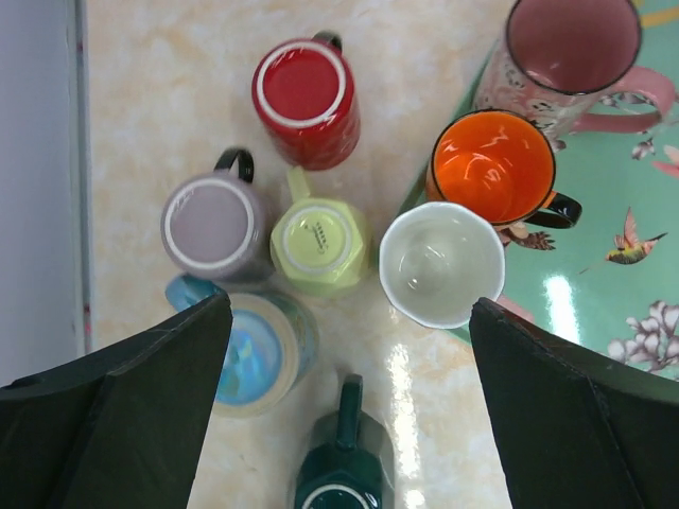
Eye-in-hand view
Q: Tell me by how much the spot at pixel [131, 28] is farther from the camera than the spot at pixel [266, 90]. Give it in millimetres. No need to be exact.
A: 108
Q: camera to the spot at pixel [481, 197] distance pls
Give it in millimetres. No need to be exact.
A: 371
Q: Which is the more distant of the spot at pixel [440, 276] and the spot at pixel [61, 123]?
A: spot at pixel [61, 123]
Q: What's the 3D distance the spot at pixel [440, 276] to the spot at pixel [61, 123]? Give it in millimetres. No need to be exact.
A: 449
